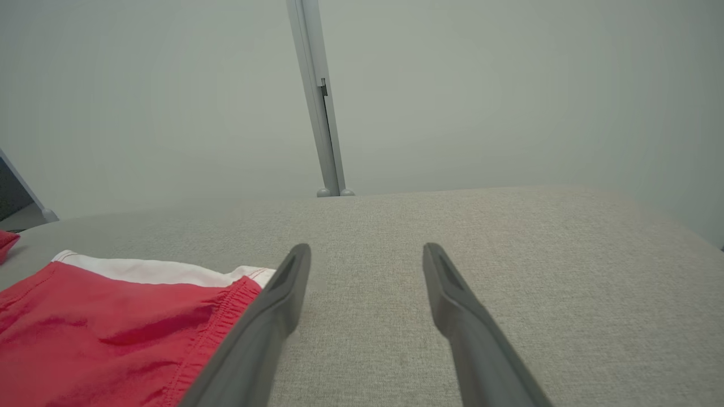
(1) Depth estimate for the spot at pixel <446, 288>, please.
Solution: 8.5 cm
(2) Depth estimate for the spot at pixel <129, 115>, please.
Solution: 69.3 cm
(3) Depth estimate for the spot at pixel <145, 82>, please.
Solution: 64.6 cm
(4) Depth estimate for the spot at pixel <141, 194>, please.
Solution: 82.8 cm
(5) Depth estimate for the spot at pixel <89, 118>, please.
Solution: 70.7 cm
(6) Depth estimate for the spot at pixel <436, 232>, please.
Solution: 31.1 cm
